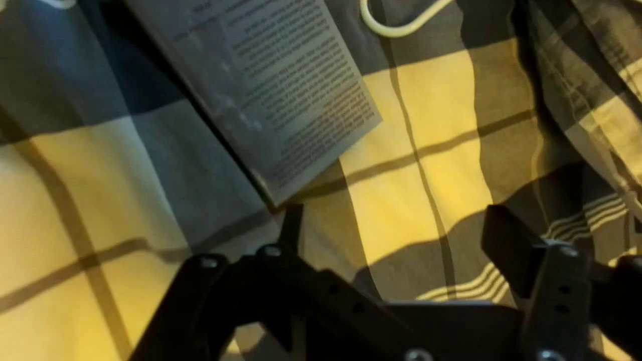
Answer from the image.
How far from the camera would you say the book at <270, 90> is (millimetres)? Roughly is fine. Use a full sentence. The distance between the lens and the book at <270, 90> is 239 millimeters.
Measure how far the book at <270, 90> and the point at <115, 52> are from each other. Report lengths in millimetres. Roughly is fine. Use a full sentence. The book at <270, 90> and the point at <115, 52> sit about 88 millimeters from each other.
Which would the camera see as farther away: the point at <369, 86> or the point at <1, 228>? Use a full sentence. Of the point at <369, 86> and the point at <1, 228>, the one sitting further away is the point at <369, 86>.
